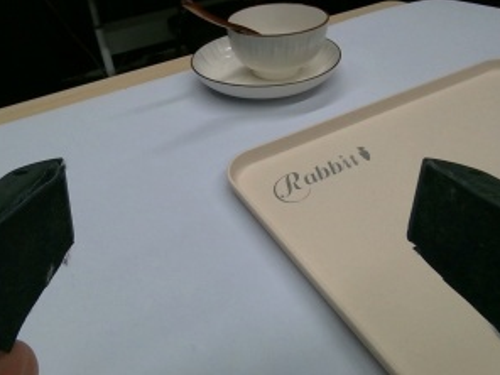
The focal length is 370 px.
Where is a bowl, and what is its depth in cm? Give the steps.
Location: (276, 53)
Edges: (230, 42), (323, 42)
Apparent span = 323 - 230 = 93 px
Physical span ≈ 10.2 cm
Depth = focal length * physical span / apparent span = 370 * 10.2 / 93 = 40.6 cm
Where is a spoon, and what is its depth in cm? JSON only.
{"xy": [200, 10], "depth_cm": 34.2}
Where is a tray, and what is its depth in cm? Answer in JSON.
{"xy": [325, 183], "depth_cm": 30.0}
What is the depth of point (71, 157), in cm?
36.7
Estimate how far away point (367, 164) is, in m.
0.314
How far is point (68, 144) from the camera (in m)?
0.387
